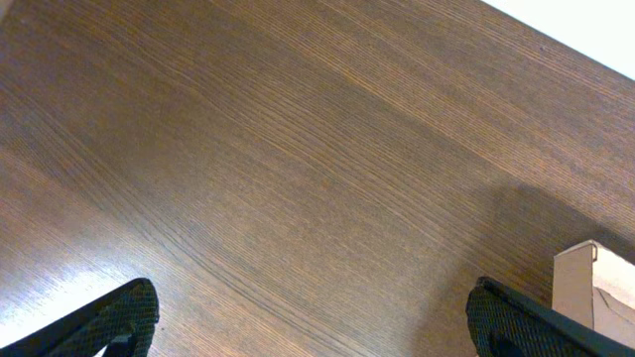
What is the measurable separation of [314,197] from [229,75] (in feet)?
0.561

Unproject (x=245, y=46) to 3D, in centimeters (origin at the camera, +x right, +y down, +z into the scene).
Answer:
(-8.5, -15.4, 37.1)

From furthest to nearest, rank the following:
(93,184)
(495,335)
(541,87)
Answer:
1. (93,184)
2. (541,87)
3. (495,335)

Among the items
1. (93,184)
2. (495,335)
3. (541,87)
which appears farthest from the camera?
(93,184)

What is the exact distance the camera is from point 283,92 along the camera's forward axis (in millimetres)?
366

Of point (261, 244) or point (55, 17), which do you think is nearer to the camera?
point (261, 244)

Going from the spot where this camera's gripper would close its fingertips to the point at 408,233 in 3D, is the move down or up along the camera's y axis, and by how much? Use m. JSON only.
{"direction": "down", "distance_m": 0.025}

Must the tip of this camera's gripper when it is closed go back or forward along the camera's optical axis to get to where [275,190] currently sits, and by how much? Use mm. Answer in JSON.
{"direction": "forward", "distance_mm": 267}

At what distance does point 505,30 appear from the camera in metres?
0.351

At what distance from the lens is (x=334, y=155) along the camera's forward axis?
35.9cm

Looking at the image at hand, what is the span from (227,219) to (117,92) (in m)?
0.202

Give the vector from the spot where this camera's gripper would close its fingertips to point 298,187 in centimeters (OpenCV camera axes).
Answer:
(-2.2, -2.5, 26.6)

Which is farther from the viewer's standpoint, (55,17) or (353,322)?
(55,17)

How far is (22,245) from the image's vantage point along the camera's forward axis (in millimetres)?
381

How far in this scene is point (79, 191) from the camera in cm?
37.9

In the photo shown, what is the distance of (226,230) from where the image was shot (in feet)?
1.196

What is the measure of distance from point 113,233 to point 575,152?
1.723ft

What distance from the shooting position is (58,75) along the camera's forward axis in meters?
0.386

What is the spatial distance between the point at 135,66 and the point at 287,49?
183 millimetres

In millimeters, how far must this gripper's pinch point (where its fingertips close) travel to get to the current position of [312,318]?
286

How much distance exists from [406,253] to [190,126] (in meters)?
0.282

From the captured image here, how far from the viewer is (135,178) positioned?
374 millimetres

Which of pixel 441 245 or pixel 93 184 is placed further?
pixel 93 184

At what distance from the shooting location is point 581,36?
33.9 cm

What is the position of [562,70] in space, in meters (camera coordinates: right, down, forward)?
(0.263, -0.118, 0.345)

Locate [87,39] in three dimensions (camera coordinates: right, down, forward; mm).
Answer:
(-280, -170, 385)

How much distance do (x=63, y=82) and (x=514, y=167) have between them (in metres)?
0.532
